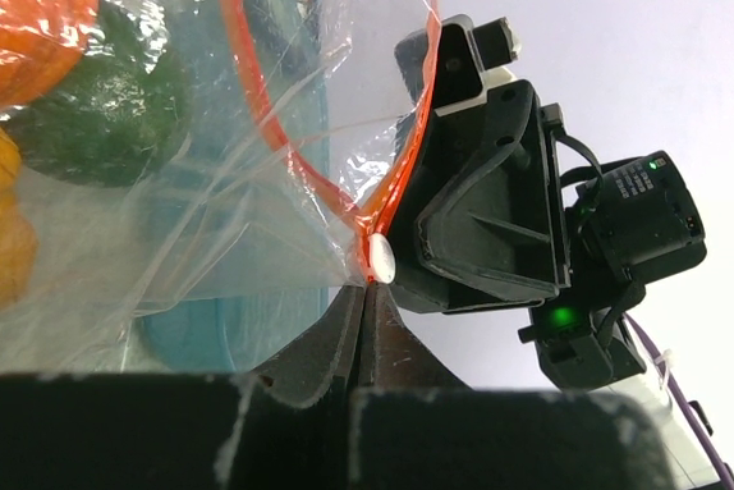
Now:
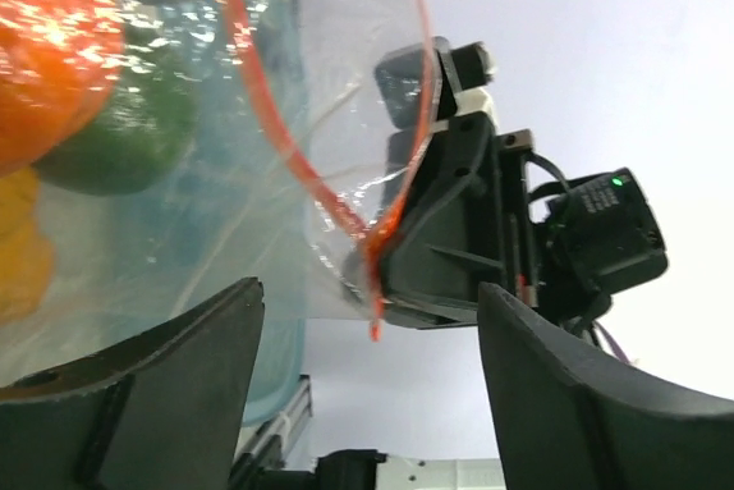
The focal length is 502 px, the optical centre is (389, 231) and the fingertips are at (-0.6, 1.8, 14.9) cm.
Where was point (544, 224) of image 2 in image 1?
[573, 209]
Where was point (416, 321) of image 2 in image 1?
[429, 304]
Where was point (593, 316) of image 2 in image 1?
[625, 307]
